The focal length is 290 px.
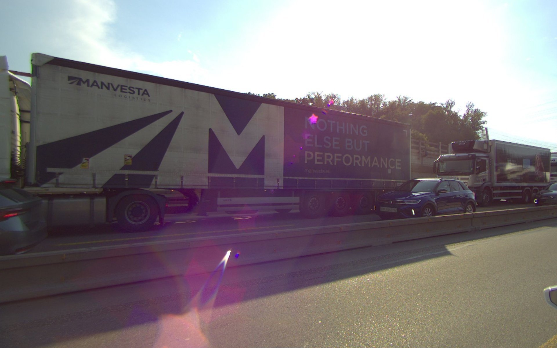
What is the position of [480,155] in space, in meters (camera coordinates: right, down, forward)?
(11.65, -1.13, 16.64)

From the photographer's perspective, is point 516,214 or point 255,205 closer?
point 255,205

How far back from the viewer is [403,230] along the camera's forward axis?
694 cm

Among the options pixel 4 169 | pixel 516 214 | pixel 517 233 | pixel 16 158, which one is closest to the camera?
pixel 4 169

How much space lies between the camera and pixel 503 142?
1763 cm

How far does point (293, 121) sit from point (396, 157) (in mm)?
5636

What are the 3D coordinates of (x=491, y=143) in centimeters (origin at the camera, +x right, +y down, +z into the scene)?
(1237, -183, 1674)

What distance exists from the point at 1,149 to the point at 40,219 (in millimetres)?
3239

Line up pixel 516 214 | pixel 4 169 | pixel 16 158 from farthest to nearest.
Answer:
pixel 516 214 > pixel 16 158 > pixel 4 169

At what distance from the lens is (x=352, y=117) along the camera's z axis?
11512mm

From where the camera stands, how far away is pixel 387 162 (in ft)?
41.3

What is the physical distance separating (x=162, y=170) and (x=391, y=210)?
7.45m

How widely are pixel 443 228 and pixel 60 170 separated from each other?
381 inches

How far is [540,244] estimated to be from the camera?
6.58 meters

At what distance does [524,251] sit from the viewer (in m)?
5.89

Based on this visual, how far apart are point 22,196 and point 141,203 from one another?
11.7 ft

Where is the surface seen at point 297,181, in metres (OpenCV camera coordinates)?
(0.58, 0.18, 10.00)

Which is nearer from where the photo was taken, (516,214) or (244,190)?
(244,190)

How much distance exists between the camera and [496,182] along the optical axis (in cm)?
1722

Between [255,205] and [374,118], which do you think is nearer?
[255,205]

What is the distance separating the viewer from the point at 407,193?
9543 millimetres

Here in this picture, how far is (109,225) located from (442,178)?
1729 centimetres

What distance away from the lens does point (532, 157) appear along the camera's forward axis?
20.1 m
